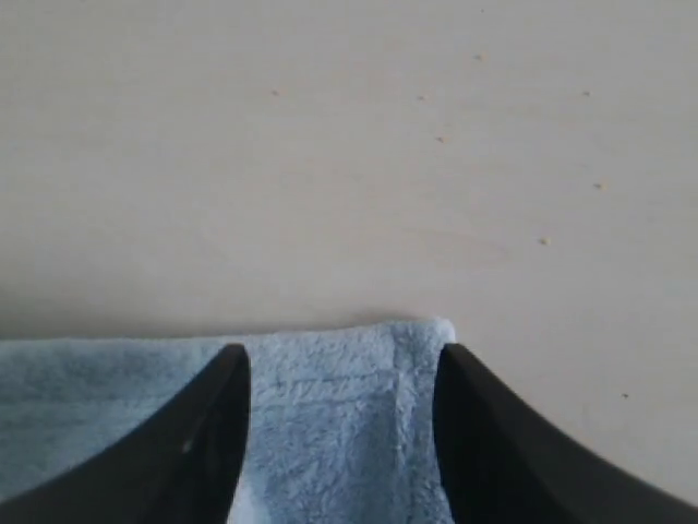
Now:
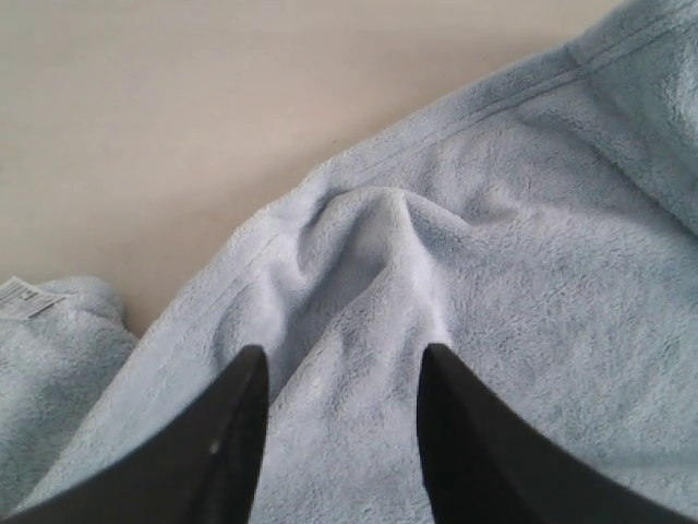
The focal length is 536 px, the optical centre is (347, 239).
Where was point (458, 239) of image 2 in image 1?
out of view
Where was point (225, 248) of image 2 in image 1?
out of view
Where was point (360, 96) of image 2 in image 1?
out of view
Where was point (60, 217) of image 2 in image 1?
out of view
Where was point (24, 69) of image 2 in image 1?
out of view
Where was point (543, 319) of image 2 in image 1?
out of view
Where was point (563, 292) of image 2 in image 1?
out of view
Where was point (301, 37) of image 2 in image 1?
out of view
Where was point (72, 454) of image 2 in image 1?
out of view
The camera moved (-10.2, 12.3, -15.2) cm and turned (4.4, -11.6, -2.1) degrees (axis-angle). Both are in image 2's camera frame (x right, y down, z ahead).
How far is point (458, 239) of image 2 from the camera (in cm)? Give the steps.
Same point in image 1: out of view, so can't triangulate
Depth ≈ 29.2 cm
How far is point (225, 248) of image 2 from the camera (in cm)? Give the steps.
Same point in image 1: out of view, so can't triangulate
Depth ≈ 26.8 cm
